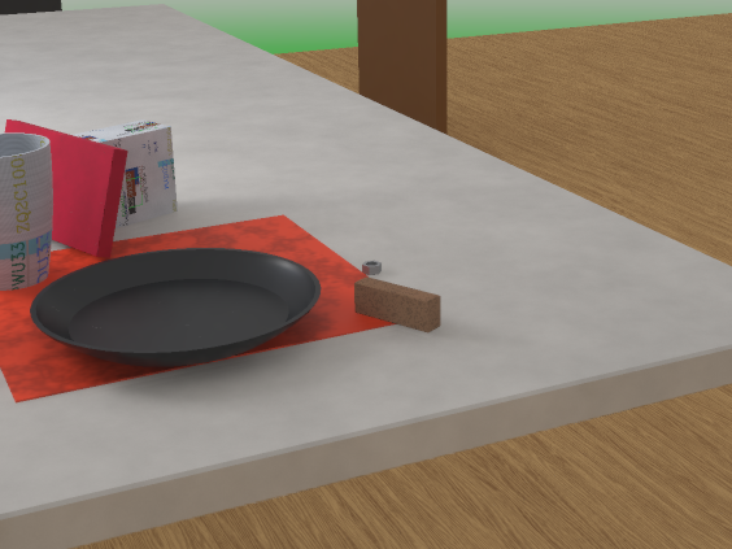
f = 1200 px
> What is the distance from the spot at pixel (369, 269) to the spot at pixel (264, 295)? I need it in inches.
3.6
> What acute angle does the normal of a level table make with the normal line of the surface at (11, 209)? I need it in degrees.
85
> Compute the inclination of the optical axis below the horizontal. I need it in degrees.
20
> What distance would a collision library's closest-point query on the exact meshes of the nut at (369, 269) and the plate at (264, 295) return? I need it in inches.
2.4
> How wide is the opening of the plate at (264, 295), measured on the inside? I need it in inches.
7.2
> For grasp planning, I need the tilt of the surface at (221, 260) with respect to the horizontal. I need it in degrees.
42
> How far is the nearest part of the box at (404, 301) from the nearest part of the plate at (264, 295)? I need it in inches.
0.9
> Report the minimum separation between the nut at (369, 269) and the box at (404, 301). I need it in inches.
2.6
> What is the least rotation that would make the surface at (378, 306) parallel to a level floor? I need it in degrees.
90
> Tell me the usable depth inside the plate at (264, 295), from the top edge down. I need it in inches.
0.6
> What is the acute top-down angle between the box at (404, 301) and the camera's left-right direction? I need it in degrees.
39
